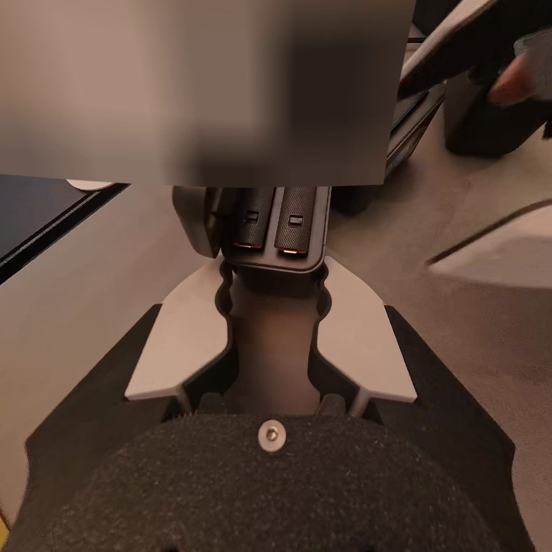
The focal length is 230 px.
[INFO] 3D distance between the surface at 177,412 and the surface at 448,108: 25.7 cm
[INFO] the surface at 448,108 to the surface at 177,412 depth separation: 11.6 cm
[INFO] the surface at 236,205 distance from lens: 10.9 cm
